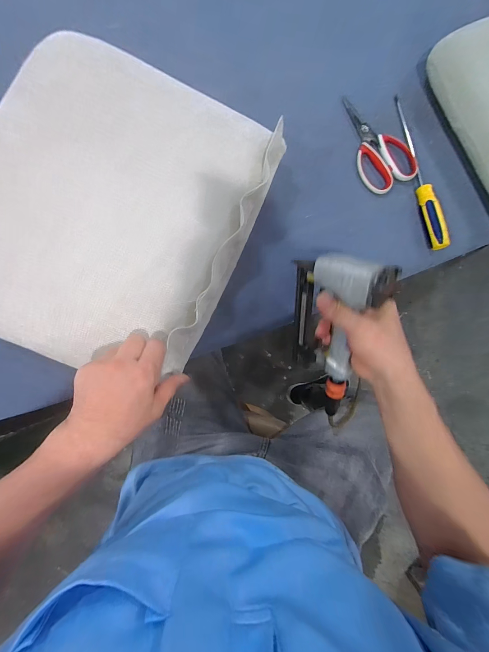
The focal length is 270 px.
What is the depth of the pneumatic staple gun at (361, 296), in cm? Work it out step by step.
Edges: (362, 260), (304, 407)
Actual size across the view ≈ 23.2 cm
Size in pixels = √((362 − 304)² + (407 − 260)²) = 158 px
Distance = focal length × actual size / size in pixels = 270 × 23.2 / 158 = 39.6 cm
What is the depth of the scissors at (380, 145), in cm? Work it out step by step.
Edges: (346, 98), (367, 189)
Actual size across the view ≈ 16.4 cm
Size in pixels = √((367 − 346)² + (189 − 98)²) = 93 px
Distance = focal length × actual size / size in pixels = 270 × 16.4 / 93 = 47.6 cm
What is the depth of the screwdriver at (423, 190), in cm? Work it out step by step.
Edges: (396, 95), (439, 250)
Actual size across the view ≈ 28.1 cm
Size in pixels = √((439 − 396)² + (250 − 95)²) = 161 px
Distance = focal length × actual size / size in pixels = 270 × 28.1 / 161 = 47.1 cm
